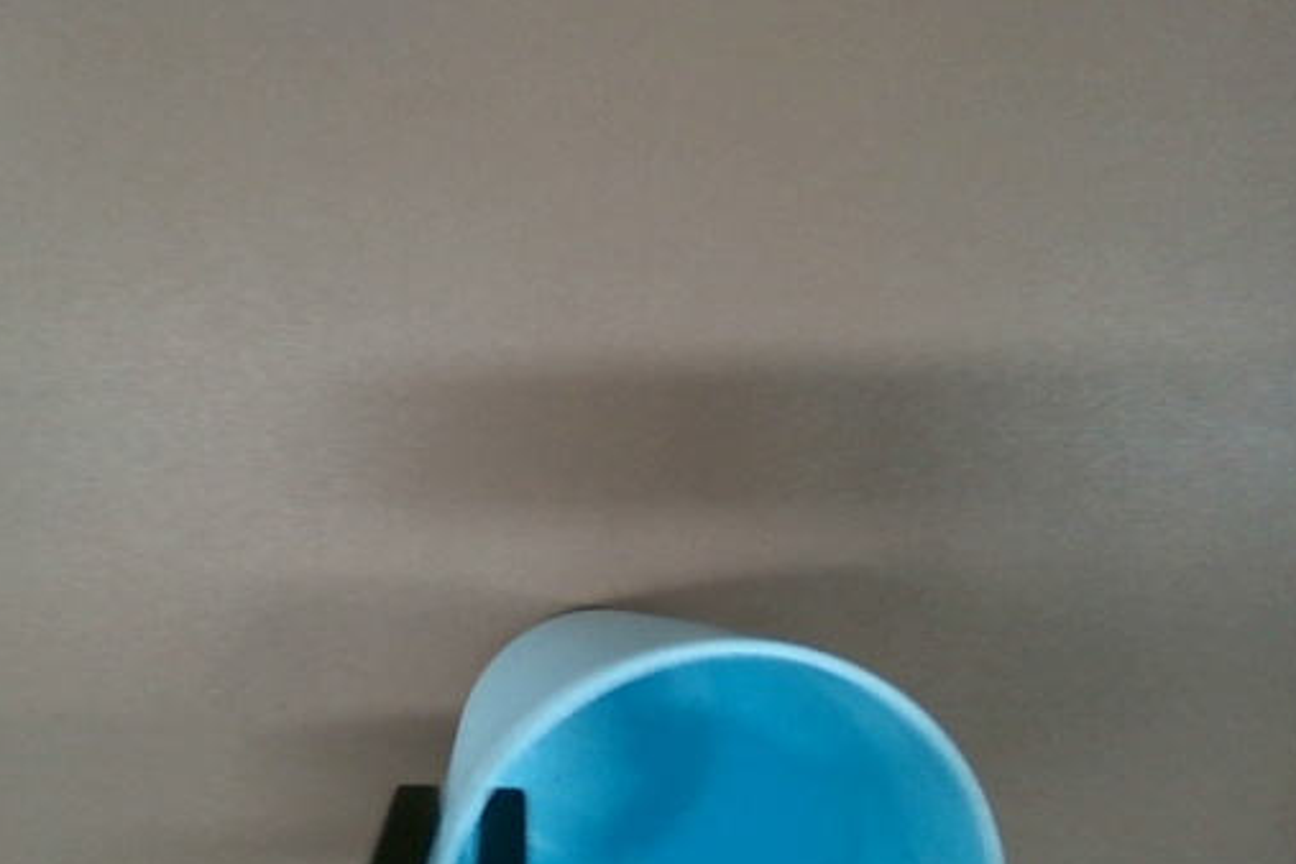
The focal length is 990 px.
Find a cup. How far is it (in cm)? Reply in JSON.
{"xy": [711, 775], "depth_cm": 20.9}
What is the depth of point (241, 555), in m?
0.211
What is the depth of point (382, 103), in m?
0.204
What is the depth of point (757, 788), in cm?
19.8
